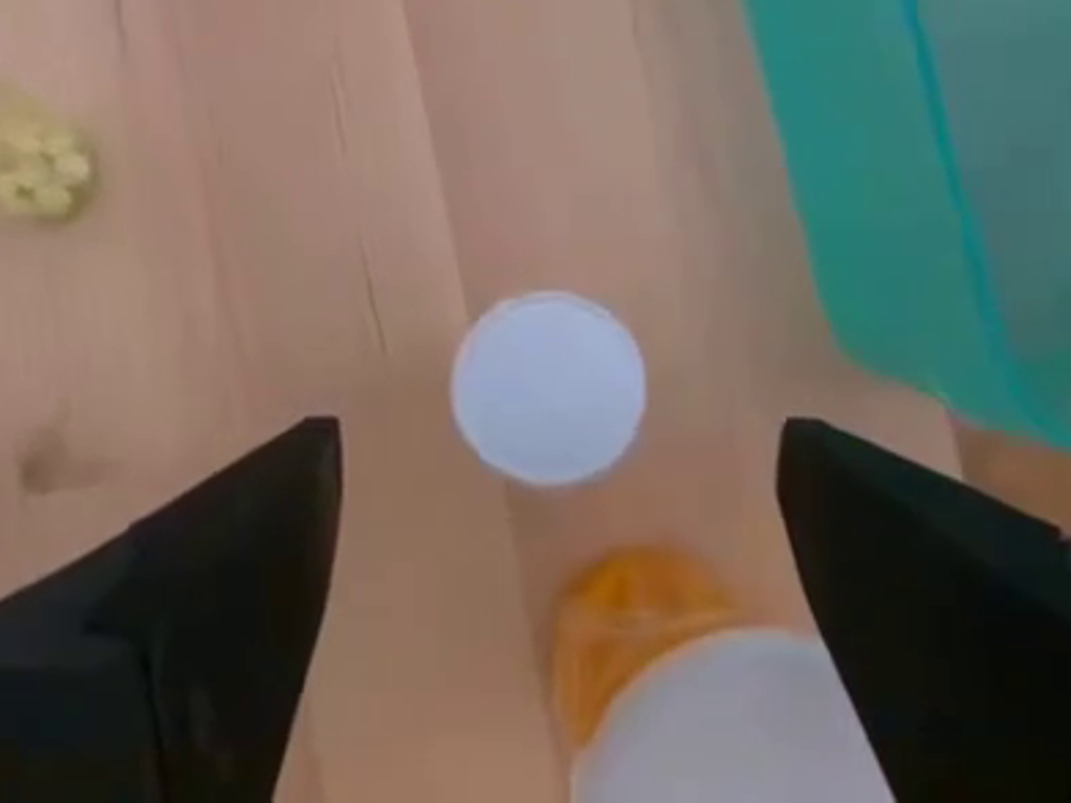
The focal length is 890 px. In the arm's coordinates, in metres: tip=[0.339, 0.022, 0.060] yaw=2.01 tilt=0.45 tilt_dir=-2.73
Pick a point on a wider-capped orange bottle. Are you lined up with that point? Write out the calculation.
Wider-capped orange bottle: at (702, 692)
Spot straight below the gripper: (553, 459)
Error right in the image ~ 0.018 m
Error up in the image ~ -0.028 m
Image right, in the arm's axes = (cos(yaw), sin(yaw)) = (cos(2.01), sin(2.01)) = (-0.425, 0.905)
Image up, in the arm's axes = (-sin(yaw), cos(yaw)) = (-0.905, -0.425)
Move = error right * image right + error up * image up = 0.018 * (-0.425, 0.905) + (-0.028) * (-0.905, -0.425) = (0.018, 0.028) m
Goal = tip + move = (0.339, 0.022) + (0.018, 0.028) = (0.357, 0.050) m
Distance to move = sqrt(0.018**2 + 0.028**2) = 0.033 m
Lined up (within 0.02 m)? 0.033 >= 0.02, so no
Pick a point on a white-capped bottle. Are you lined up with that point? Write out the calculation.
White-capped bottle: at (546, 387)
Spot straight below the gripper: (553, 459)
Error right in the image ~ 0.000 m
Error up in the image ~ 0.009 m
Image right, in the arm's axes = (cos(yaw), sin(yaw)) = (cos(2.01), sin(2.01)) = (-0.425, 0.905)
Image up, in the arm's axes = (-sin(yaw), cos(yaw)) = (-0.905, -0.425)
Move = error right * image right + error up * image up = 0.000 * (-0.425, 0.905) + 0.009 * (-0.905, -0.425) = (-0.008, -0.004) m
Goal = tip + move = (0.339, 0.022) + (-0.008, -0.004) = (0.331, 0.018) m
Distance to move = sqrt((-0.008)**2 + (-0.004)**2) = 0.009 m
Lined up (within 0.02 m)? 0.009 < 0.02, so yes
